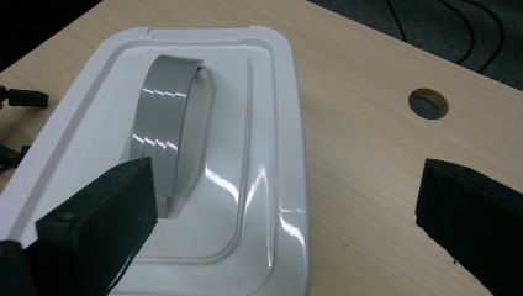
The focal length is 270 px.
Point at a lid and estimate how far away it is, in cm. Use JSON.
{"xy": [259, 204], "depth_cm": 14.9}
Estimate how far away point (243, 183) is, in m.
0.156
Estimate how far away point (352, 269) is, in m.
0.270
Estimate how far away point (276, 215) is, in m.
0.142
